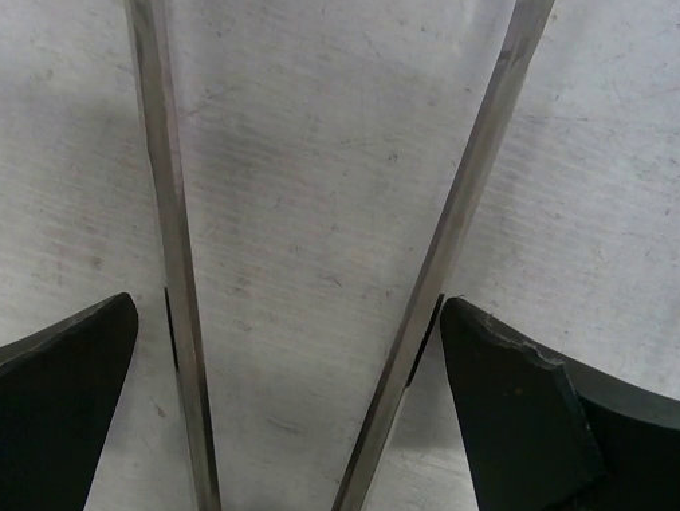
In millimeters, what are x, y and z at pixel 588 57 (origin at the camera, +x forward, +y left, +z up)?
(149, -69, 55)

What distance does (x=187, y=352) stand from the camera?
15.0cm

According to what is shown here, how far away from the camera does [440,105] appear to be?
14.8cm

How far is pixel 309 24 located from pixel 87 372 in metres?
0.107

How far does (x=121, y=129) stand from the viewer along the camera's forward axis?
5.67 inches

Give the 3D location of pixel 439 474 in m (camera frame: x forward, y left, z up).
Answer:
(0.157, -0.029, -0.065)

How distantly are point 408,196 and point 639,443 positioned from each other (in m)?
0.095

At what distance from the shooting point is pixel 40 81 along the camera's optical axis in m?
0.142

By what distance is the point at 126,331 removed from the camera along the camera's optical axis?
143 mm

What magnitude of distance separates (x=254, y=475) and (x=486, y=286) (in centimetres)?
8.8

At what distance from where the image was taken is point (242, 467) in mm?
154

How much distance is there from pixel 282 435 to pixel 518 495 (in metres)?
0.074

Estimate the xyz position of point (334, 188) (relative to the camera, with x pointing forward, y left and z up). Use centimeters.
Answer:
(14.9, 0.2, 1.9)

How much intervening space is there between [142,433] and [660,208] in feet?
0.536

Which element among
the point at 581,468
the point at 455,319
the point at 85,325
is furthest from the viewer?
the point at 455,319

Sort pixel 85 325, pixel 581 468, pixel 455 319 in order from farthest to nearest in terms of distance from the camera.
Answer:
1. pixel 455 319
2. pixel 85 325
3. pixel 581 468

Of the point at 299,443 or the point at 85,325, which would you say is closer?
the point at 85,325

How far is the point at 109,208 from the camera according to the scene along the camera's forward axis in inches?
5.74

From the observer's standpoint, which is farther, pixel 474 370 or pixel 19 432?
pixel 474 370

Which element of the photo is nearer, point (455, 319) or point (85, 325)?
point (85, 325)

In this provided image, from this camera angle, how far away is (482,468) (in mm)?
120

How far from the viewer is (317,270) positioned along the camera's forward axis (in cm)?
15.0

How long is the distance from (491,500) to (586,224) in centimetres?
8.2
